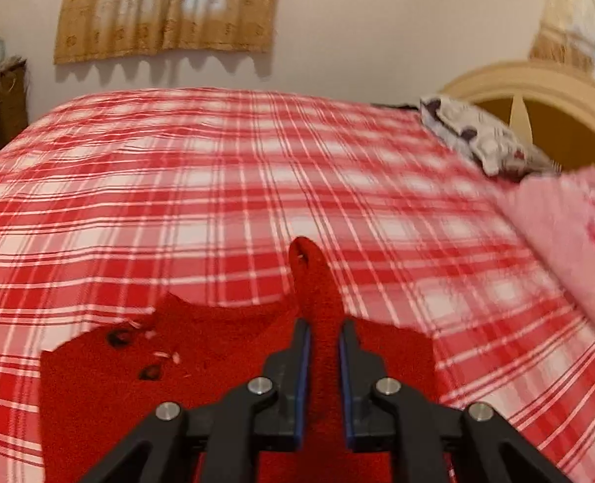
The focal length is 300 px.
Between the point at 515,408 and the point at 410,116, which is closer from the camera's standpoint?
the point at 515,408

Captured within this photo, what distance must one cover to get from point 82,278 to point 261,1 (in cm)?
166.8

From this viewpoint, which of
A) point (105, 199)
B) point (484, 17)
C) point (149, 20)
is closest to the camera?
point (105, 199)

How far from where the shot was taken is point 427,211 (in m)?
0.50

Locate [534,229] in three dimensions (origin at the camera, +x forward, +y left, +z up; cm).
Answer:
(48.8, -49.3, 2.9)

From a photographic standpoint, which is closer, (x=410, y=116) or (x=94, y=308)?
(x=94, y=308)

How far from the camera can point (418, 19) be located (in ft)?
4.76

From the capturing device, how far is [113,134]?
0.57m

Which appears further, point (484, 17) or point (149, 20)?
point (149, 20)

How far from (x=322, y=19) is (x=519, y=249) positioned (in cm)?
165.9

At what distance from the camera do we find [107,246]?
1.060 feet

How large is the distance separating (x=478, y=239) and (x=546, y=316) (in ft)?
0.62

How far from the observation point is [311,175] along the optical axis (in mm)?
534

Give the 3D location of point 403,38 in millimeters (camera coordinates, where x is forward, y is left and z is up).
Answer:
(1538, -650, 1332)

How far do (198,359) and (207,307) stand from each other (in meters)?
0.06

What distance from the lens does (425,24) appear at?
4.561 ft

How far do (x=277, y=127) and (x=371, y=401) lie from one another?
0.72m

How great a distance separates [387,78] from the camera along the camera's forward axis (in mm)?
1722

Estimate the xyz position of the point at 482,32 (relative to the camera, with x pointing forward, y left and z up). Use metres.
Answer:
(0.973, -0.851, 1.023)

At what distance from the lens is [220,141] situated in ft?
1.96

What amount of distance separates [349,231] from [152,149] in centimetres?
41.5

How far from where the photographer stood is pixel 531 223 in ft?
1.63

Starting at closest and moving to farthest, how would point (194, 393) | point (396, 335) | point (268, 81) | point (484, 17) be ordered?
1. point (194, 393)
2. point (396, 335)
3. point (484, 17)
4. point (268, 81)
